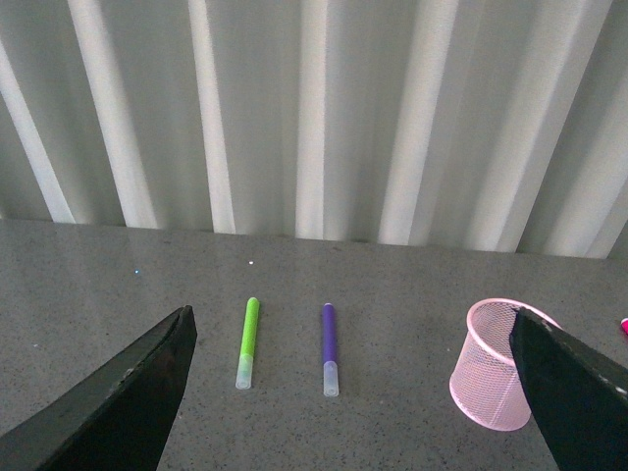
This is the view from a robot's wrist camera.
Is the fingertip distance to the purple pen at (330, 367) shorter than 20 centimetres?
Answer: no
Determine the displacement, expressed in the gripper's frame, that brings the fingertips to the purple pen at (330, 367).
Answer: right by 0.9 centimetres, then down by 26.1 centimetres, then forward by 22.1 centimetres
